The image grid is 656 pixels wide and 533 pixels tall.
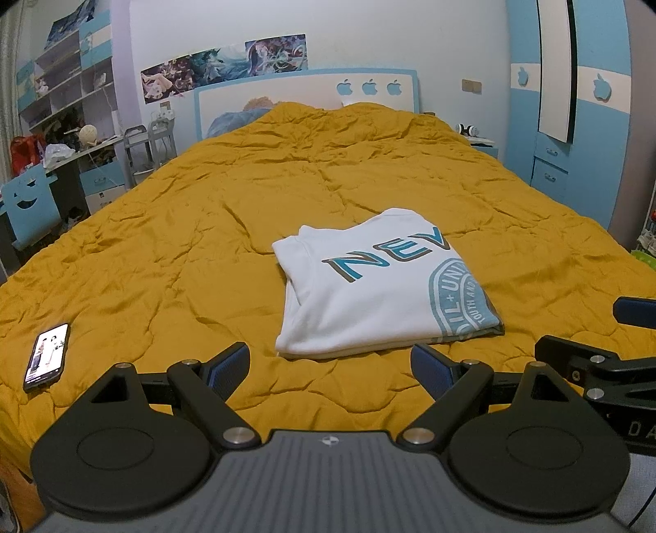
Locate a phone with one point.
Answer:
(47, 356)

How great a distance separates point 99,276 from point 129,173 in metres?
1.644

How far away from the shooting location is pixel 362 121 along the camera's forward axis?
148.4cm

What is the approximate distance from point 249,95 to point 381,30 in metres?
1.046

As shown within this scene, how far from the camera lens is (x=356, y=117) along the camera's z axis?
1.512 metres

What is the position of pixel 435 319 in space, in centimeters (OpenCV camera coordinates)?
(11.3, 5.0, 30.8)

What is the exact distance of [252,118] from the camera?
1541mm

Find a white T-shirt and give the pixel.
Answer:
(368, 294)

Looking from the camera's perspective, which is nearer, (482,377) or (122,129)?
(482,377)

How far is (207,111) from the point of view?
1.830m

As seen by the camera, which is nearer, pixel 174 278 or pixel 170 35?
pixel 174 278

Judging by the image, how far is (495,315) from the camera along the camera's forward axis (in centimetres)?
31.1

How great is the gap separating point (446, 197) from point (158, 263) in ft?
2.172

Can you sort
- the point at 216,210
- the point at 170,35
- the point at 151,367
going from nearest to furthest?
the point at 151,367, the point at 216,210, the point at 170,35

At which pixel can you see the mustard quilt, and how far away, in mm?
(205, 229), 631 mm

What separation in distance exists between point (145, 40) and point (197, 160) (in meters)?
1.532

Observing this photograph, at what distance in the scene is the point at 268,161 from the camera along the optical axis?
47.25 inches

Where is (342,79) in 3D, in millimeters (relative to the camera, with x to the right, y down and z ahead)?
(89, -1309, 1780)

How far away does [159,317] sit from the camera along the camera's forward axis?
36.2cm

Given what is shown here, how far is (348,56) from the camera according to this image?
171.7cm
